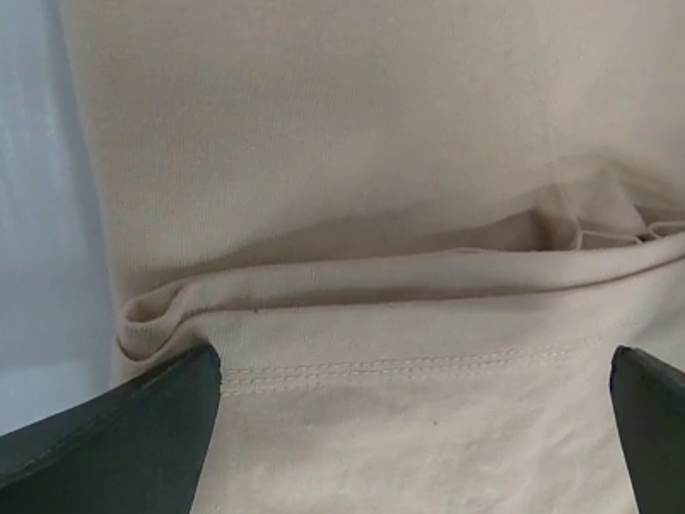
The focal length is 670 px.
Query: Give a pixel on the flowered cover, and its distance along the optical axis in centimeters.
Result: Not in the image
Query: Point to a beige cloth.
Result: column 431, row 122
